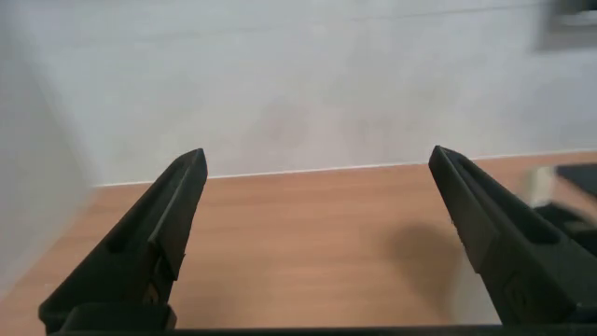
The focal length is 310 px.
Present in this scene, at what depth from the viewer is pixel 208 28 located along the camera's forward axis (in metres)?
0.67

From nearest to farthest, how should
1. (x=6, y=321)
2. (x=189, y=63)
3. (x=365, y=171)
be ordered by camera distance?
(x=6, y=321)
(x=189, y=63)
(x=365, y=171)

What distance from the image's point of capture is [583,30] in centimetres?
72.0

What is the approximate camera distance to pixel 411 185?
805 millimetres

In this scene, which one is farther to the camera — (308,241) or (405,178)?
(405,178)

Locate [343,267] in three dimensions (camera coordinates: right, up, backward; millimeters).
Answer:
(88, -186, -589)

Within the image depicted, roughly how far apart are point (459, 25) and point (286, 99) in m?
0.44

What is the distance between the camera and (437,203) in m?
0.74

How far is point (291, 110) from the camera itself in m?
0.79

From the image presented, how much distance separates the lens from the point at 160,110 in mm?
772

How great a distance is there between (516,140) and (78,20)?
1167 mm

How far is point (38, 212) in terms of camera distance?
0.69 metres

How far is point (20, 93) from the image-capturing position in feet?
2.14

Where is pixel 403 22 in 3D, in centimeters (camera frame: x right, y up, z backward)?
(24.0, 33.9, -68.7)

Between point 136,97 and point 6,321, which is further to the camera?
point 136,97

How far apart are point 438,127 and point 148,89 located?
770 millimetres

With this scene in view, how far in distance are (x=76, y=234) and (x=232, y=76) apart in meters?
0.54

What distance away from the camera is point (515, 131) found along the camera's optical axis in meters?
0.86

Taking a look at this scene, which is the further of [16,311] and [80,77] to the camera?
[80,77]

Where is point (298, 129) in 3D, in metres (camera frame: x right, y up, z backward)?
(0.002, 0.114, -0.821)

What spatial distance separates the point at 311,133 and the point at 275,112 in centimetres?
11.3

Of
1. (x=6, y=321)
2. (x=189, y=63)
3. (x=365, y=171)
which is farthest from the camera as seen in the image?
(x=365, y=171)

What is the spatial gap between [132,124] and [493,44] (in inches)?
36.48
